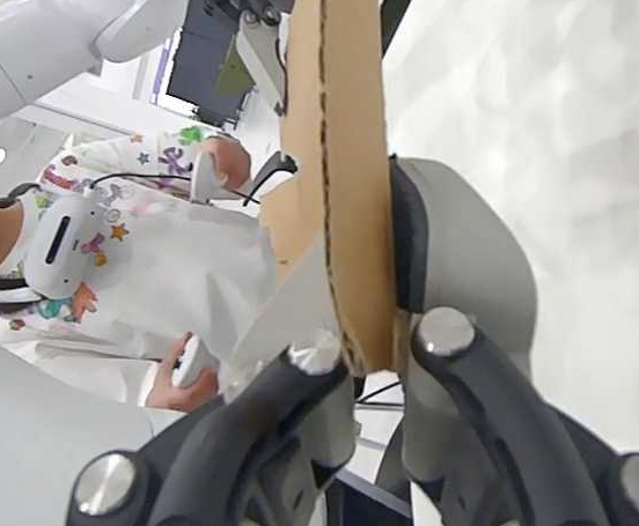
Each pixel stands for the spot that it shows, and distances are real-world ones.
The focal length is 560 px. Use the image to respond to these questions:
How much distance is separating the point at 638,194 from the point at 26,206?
96.5cm

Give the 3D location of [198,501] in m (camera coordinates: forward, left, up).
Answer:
(0.071, 0.014, -0.028)

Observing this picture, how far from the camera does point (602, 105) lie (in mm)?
274

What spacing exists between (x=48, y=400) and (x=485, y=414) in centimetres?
47.8

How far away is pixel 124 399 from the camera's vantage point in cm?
95.4

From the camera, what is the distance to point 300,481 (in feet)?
0.292

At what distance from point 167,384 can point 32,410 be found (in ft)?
1.500

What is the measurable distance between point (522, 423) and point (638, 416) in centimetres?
18.8

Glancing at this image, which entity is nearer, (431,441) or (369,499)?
(431,441)

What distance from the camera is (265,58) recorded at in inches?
11.07

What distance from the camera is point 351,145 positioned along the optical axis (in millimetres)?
101

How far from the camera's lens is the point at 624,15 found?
264 millimetres

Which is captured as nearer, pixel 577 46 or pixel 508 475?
pixel 508 475

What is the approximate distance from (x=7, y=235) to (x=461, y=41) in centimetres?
79.0

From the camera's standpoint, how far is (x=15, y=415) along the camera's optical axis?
45.4 centimetres

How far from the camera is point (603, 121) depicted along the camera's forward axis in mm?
270

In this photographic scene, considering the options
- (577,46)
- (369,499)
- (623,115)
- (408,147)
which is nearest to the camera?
(623,115)

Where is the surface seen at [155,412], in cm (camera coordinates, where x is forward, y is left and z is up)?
(55.7, 15.2, -13.4)

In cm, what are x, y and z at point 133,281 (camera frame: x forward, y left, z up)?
(95.3, 30.0, -2.2)

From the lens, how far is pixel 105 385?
0.954m

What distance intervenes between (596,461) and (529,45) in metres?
0.352

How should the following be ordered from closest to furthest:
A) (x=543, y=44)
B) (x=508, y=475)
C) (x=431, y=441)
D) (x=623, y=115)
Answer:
(x=508, y=475), (x=431, y=441), (x=623, y=115), (x=543, y=44)

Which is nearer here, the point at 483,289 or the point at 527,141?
the point at 483,289
